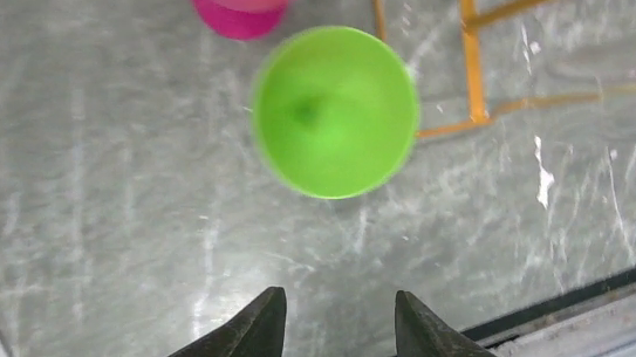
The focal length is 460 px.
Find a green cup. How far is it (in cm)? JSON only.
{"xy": [335, 97], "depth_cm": 31.1}
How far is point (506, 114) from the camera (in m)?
0.424
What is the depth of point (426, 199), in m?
0.429
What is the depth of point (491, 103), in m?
0.418
